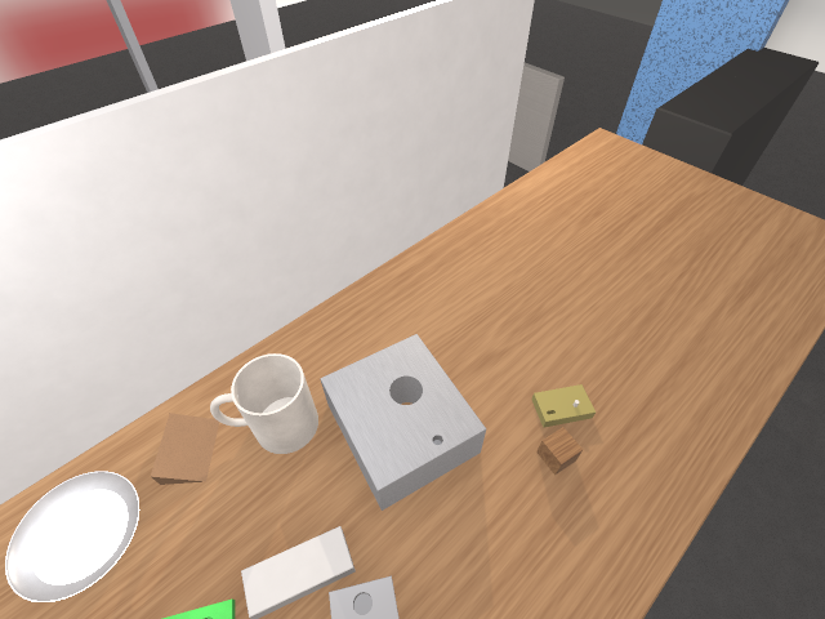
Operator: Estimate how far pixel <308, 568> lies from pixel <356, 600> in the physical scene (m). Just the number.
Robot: 0.059
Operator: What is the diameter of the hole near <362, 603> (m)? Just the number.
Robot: 0.020
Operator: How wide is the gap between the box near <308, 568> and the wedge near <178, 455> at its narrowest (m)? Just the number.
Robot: 0.125
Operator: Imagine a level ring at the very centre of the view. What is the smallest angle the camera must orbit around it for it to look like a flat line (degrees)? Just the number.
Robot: 49
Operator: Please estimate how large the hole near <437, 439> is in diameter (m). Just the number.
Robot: 0.012
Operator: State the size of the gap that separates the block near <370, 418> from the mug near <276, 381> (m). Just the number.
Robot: 0.017
